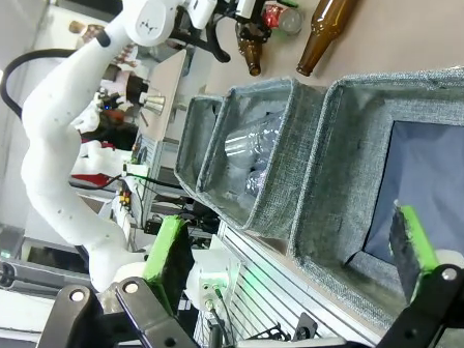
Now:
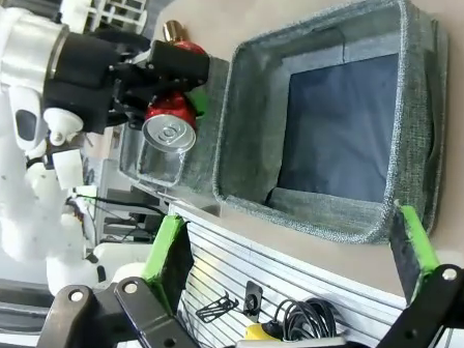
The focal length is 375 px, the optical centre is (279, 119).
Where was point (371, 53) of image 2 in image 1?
out of view
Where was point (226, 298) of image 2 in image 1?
[277, 329]
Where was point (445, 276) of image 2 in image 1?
on the gripper
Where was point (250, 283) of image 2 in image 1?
[304, 315]
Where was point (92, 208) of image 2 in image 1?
[141, 188]
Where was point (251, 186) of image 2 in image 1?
[331, 244]
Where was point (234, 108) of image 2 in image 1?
[324, 155]
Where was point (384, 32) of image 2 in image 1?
out of view
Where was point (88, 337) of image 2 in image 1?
on the gripper
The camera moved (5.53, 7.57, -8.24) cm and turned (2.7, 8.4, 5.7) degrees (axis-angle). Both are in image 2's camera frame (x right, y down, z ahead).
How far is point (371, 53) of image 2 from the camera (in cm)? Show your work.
Same point in image 1: out of view, so can't triangulate
Depth: about 41.5 cm
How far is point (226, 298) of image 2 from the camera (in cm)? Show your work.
Same point in image 1: (277, 329)
Lens distortion: too large to triangulate
Depth: about 73.0 cm
